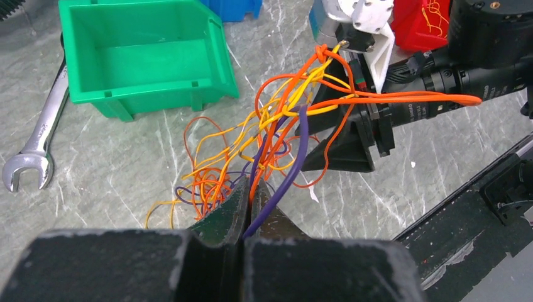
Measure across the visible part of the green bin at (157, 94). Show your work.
Physical size ≈ 18.5 cm
Opposite edges: (67, 64), (226, 43)
Size in pixels = √((226 − 67)² + (64 − 43)²) = 160 px
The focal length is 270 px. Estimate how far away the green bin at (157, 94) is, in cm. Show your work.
Depth = focal length × physical size ÷ size in pixels = 270 × 18.5 ÷ 160 = 31.2 cm
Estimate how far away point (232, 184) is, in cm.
36.0
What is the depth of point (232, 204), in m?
0.10
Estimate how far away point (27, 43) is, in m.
0.35
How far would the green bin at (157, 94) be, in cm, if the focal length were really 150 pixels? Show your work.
Depth = focal length × physical size ÷ size in pixels = 150 × 18.5 ÷ 160 = 17.3 cm
